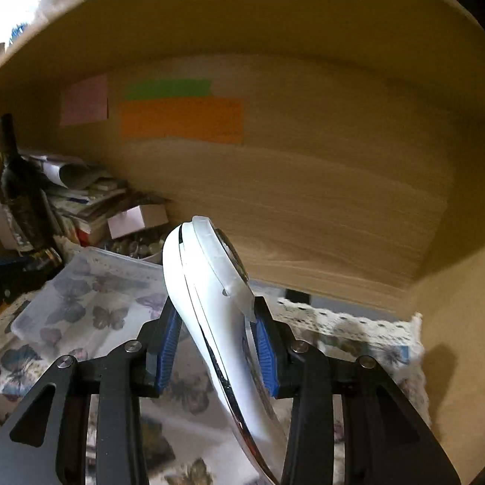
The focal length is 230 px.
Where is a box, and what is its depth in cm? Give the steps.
Position in the image: (140, 218)
Endpoints: (133, 207), (140, 230)
Apparent span = sqrt((140 - 133)^2 + (230 - 207)^2) = 24 px
Real span: about 3.5 cm
Distance from the camera = focal length * real span / apparent span = 230 * 3.5 / 24 = 33.5 cm
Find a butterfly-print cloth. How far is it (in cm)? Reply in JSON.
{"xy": [96, 305], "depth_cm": 29.3}
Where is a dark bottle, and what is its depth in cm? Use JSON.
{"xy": [19, 194], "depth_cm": 24.0}
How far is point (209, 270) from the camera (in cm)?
10.4
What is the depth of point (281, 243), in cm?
33.7
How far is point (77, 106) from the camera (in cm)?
32.2
